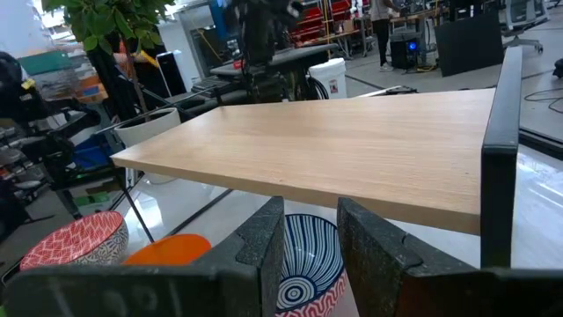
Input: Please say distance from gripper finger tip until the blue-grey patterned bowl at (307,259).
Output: 9.0 inches in a straight line.
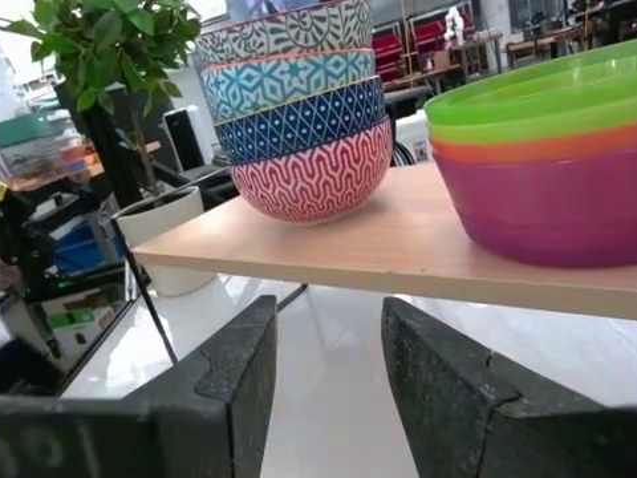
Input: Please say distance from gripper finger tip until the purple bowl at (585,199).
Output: 4.5 inches in a straight line.
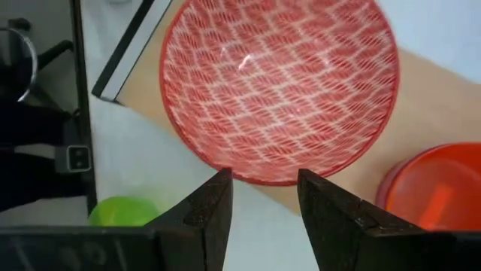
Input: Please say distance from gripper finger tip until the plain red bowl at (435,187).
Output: 7.8 inches in a straight line.
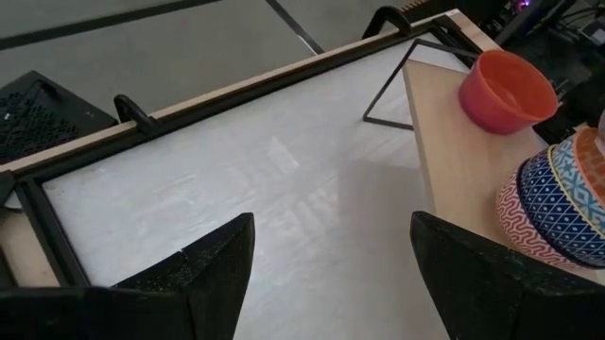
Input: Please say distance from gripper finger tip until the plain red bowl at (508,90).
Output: 17.6 inches in a straight line.
